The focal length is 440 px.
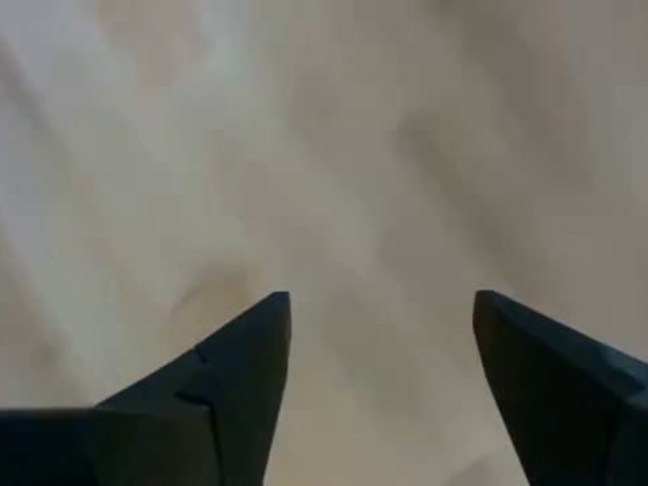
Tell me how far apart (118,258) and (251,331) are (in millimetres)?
146

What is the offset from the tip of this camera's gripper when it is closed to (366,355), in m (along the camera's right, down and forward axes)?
(0.001, 0.030, 0.076)

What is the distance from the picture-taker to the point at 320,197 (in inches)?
7.64

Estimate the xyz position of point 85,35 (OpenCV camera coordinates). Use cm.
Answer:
(-11.6, -10.2, 21.8)

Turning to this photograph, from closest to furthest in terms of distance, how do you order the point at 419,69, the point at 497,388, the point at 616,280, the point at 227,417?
the point at 227,417 < the point at 497,388 < the point at 616,280 < the point at 419,69

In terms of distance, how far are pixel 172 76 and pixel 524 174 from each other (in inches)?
6.64

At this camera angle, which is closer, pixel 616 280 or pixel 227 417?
pixel 227 417

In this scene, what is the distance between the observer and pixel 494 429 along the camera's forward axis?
0.174 meters

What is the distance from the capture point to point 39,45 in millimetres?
221

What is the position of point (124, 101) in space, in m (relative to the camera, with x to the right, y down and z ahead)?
(-0.094, -0.067, 0.211)

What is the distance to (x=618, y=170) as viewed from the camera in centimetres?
17.8

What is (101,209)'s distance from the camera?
20.7 cm

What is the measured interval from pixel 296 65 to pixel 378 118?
4.6cm

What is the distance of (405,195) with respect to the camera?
0.621 ft

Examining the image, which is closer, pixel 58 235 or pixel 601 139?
pixel 601 139

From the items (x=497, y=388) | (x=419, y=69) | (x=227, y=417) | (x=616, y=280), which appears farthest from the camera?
(x=419, y=69)

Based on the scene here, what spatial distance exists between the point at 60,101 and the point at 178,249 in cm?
9.5

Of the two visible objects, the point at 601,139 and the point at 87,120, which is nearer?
the point at 601,139

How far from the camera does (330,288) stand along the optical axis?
19.0 cm

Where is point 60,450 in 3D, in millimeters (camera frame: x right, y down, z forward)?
(-21, 16, 36)

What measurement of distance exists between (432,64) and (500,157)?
5.2 centimetres

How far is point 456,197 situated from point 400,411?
94 mm

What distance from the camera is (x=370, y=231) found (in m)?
0.190

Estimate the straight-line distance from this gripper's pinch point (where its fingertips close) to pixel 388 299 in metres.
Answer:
0.078

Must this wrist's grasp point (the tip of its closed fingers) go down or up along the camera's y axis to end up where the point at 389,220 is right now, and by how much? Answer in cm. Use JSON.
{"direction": "up", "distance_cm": 2.7}

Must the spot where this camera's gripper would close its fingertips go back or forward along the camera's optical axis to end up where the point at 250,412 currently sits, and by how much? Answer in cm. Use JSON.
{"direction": "back", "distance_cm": 3.5}

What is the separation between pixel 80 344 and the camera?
20.2 cm
